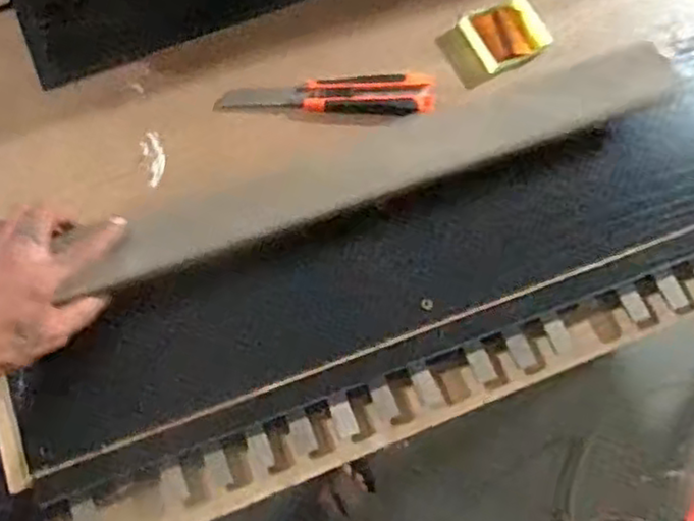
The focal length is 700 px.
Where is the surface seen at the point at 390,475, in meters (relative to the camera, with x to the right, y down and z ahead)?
(0.077, 0.447, 1.556)

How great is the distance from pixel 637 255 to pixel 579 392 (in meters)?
0.953

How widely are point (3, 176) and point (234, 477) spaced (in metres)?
0.347

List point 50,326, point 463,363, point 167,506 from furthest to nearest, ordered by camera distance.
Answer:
point 463,363 → point 167,506 → point 50,326

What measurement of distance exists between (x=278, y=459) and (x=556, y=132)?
0.364 meters

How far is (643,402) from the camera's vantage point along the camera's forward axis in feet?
4.792

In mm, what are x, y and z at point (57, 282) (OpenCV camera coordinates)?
(-207, 16, 471)

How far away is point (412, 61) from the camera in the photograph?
2.305 ft

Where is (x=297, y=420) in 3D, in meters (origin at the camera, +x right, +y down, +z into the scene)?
(-0.046, 0.129, 0.588)

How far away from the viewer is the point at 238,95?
2.180 feet

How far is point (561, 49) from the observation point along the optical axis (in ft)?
2.369

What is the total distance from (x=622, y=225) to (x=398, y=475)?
1.030 m

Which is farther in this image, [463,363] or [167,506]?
[463,363]

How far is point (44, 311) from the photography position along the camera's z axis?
18.29 inches

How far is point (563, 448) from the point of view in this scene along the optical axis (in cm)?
151.8

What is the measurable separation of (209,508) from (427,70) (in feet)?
1.480

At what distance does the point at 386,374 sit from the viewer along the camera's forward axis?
60.8 cm

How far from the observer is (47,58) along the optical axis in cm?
63.2

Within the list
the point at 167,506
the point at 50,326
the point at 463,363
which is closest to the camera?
the point at 50,326

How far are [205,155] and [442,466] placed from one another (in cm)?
108.4

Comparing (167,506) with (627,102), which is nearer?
(167,506)

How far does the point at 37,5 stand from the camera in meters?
0.609
